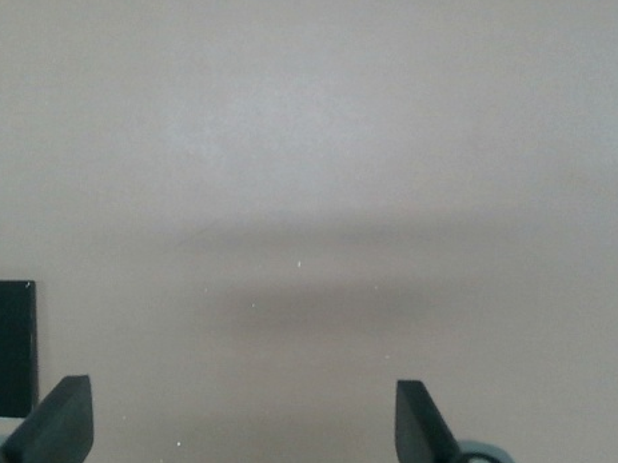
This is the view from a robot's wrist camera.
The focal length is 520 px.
1. Guess how far the phone at [2, 348] is from the lens.
22.3 inches
2. Guess how far the spot at [399, 424] is from the lens.
5.8 inches
3. Guess how far the spot at [32, 66] is from the lens.
21.1 inches
4. Guess how far the spot at [353, 18] is from the lens.
21.4 inches
5. Guess how far the spot at [341, 419] is from the lens.
23.5 inches
6. Guess how far the spot at [190, 174] is from the lens.
21.9 inches
7. Depth estimate for the spot at [120, 52], please.
21.2 inches
8. What depth would a depth sensor at the camera report for the spot at [152, 284]?
22.5 inches
